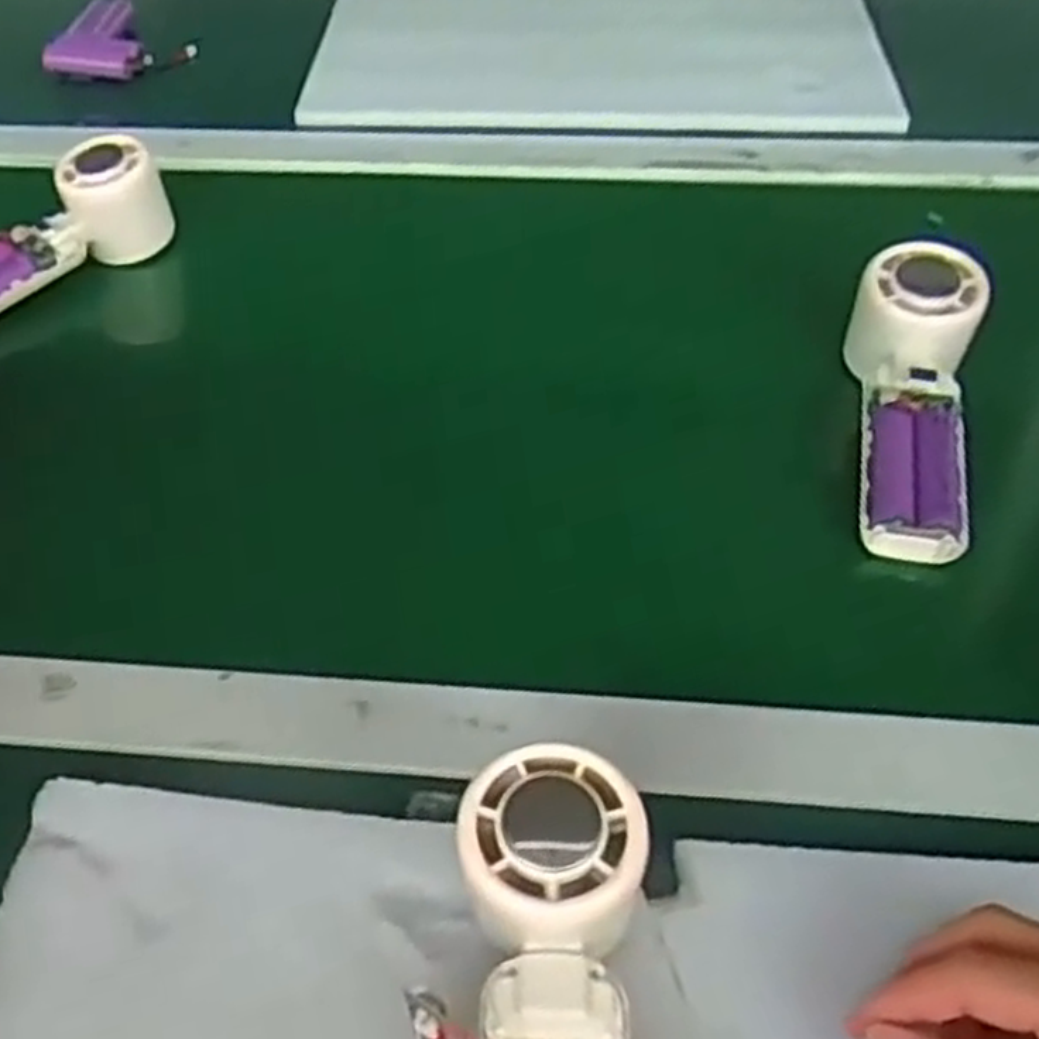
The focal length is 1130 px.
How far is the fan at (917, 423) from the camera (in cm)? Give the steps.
Edges: (923, 240), (896, 560)
True size ≈ 15.0 cm
Size in the image = sqrt((923 - 896)^2 + (560 - 240)^2) = 321 px
Distance = focal length * true size / size in the image = 1130 * 15.0 / 321 = 52.8 cm
